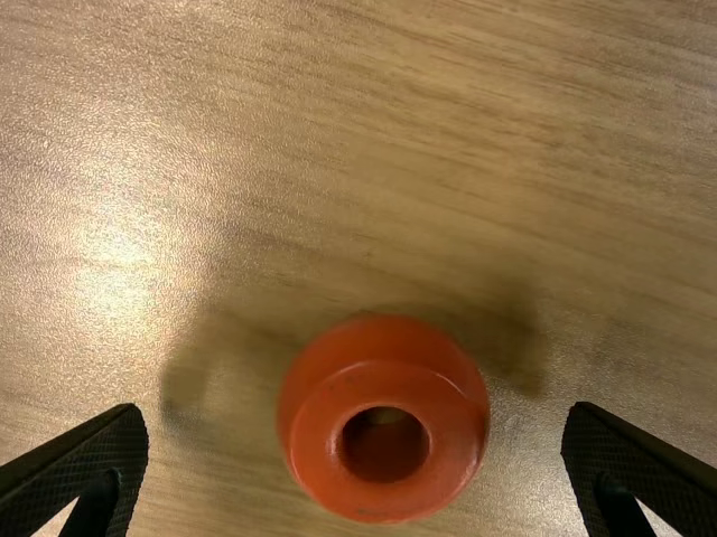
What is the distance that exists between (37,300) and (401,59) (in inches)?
3.64

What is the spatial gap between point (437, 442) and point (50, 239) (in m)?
0.089

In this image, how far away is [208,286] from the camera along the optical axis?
9.4 centimetres

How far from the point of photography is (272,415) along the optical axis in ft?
0.336

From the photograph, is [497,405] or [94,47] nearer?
[94,47]

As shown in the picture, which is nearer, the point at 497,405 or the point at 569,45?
the point at 569,45

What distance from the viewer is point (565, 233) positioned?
90 millimetres

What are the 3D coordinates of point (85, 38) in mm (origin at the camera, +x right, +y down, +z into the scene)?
(-50, -44, 80)

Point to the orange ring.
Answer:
(382, 386)

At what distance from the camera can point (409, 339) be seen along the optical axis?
83 mm

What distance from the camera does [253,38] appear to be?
8.0 centimetres

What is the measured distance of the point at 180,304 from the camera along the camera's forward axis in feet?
0.312

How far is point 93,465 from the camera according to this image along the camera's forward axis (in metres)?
0.078

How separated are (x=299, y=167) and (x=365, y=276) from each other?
0.087ft

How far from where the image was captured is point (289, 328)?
96 mm

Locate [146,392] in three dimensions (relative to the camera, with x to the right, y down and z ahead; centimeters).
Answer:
(-4.8, 2.9, 10.1)

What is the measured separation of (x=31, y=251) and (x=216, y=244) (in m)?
0.040
